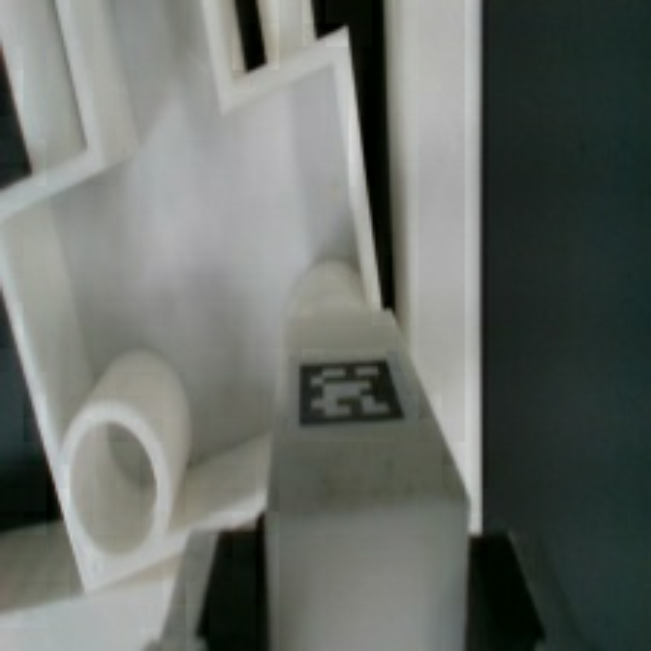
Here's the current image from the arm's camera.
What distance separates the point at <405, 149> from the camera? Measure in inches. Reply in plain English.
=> From the lens, the point at <405, 149> is about 5.0 inches away.
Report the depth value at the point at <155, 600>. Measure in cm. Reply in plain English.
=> The point at <155, 600> appears at a camera distance of 14.7 centimeters.
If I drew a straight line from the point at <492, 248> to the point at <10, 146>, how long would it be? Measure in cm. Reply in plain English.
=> Measured point to point, the point at <492, 248> and the point at <10, 146> are 16.1 centimeters apart.
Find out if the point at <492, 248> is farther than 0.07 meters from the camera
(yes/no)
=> yes
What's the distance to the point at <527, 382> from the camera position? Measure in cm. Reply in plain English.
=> The point at <527, 382> sits 17.0 centimeters from the camera.
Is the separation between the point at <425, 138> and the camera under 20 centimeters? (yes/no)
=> yes
